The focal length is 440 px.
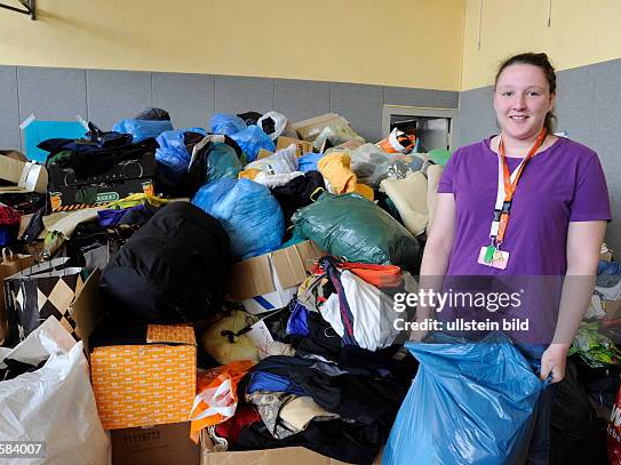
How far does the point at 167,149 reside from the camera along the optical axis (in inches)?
103

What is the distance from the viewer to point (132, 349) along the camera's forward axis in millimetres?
1491

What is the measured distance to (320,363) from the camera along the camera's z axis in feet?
5.27

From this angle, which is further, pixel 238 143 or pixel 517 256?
pixel 238 143

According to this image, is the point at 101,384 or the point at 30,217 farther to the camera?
the point at 30,217

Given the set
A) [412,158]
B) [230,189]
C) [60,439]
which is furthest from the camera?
[412,158]

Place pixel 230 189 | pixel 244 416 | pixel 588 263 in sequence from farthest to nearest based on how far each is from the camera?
pixel 230 189, pixel 244 416, pixel 588 263

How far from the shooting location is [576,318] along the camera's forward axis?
1.02 meters

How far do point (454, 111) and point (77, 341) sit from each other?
4.89 meters

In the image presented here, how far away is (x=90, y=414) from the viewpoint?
1410 mm

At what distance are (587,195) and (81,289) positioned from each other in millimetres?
1544

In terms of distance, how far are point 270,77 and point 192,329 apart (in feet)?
11.6

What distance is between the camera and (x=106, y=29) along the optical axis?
163 inches

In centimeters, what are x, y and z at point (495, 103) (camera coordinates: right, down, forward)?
(46, -32, 110)

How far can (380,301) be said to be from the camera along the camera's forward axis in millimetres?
1569

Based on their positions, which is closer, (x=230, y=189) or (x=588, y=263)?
(x=588, y=263)

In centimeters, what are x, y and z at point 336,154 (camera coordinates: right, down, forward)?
(15, -43, 246)

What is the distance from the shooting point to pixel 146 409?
1529 millimetres

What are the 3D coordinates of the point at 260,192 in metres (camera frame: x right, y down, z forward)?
(-0.23, -0.19, 2.09)

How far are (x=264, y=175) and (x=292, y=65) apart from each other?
2.66 meters

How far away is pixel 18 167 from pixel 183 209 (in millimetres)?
1936

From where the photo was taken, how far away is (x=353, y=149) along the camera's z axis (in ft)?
10.9

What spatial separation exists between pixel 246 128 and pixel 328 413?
242cm
